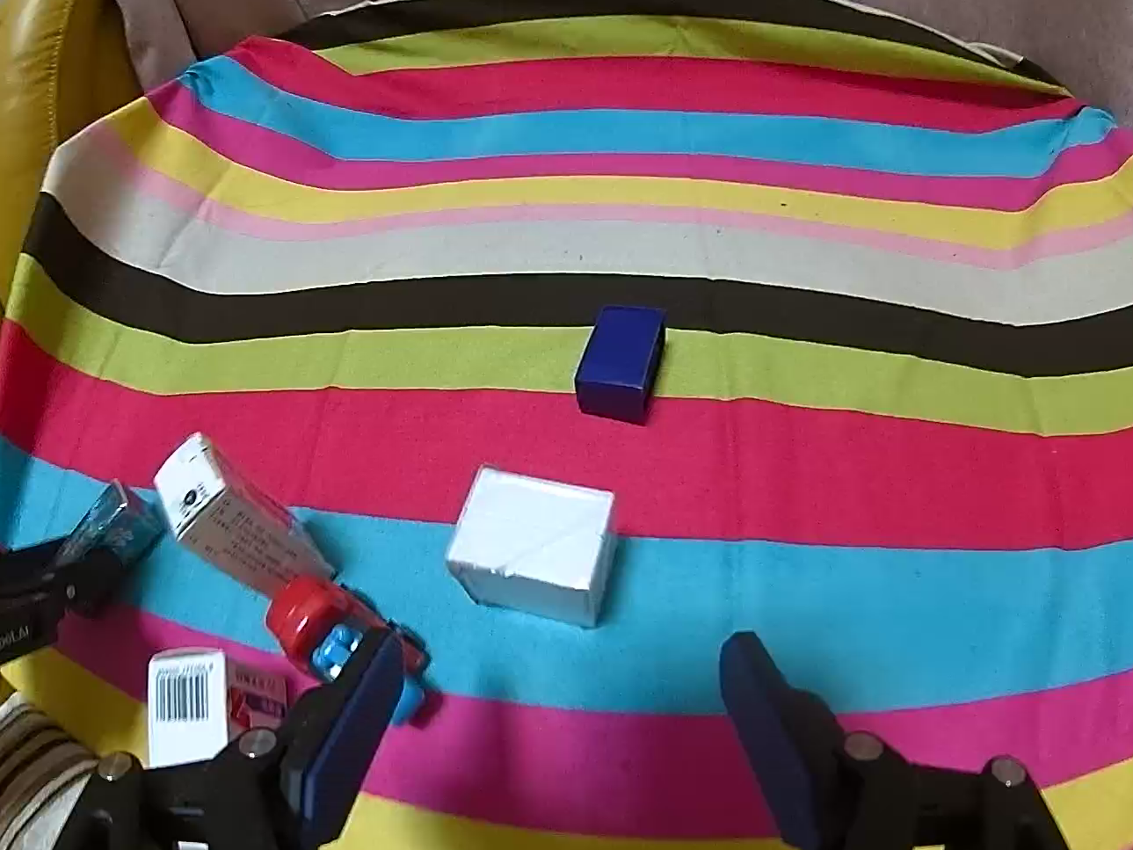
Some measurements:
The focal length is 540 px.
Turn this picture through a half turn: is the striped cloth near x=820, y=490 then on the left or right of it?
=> Left.
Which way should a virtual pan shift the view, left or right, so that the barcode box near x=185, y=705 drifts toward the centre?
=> Left.
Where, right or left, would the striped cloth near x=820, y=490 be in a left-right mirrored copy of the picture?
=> Left.
